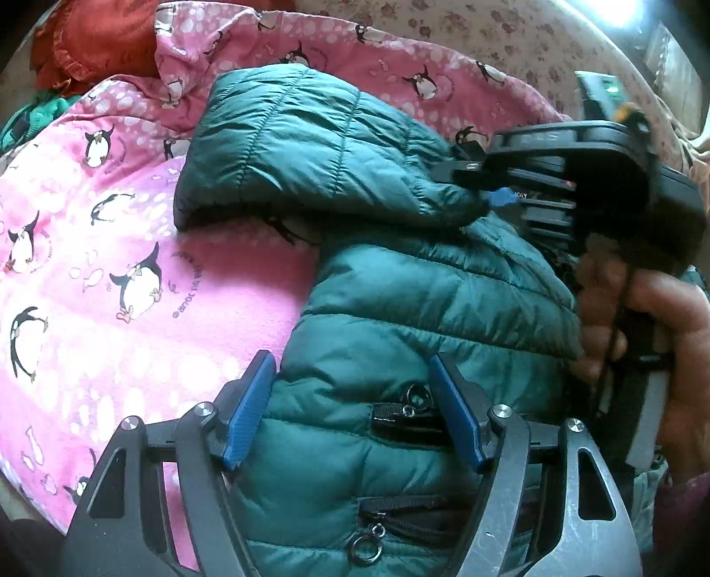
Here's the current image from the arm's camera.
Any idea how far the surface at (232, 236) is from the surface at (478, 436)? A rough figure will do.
170 mm
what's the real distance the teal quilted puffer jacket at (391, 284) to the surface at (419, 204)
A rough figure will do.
56 mm
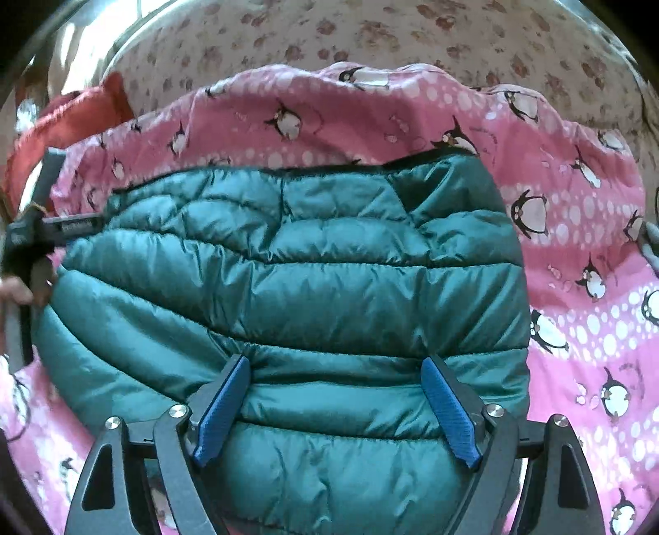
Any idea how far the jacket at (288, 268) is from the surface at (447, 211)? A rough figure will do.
99 mm
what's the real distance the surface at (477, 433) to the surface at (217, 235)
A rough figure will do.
152 mm
